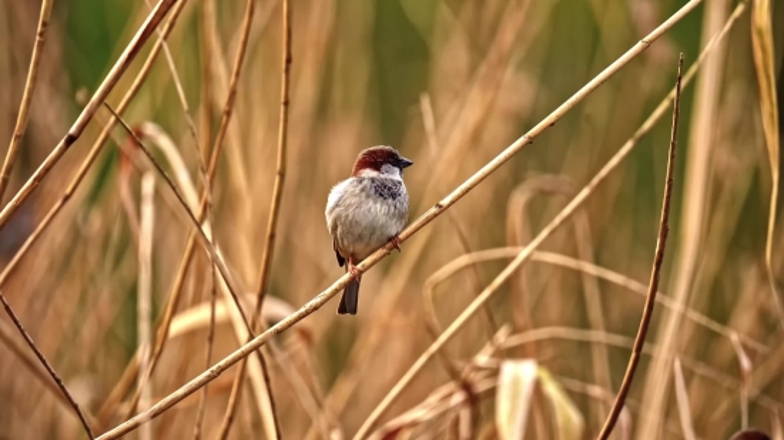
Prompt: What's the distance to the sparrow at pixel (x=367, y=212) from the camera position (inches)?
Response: 43.2 inches.

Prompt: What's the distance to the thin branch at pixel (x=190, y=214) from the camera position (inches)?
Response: 33.6 inches.

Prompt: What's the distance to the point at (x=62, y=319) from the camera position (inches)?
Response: 51.9 inches.

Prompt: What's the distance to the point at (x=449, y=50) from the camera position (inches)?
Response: 55.2 inches.

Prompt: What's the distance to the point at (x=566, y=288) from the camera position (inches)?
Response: 57.7 inches.

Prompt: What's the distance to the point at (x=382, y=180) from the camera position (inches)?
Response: 44.5 inches.

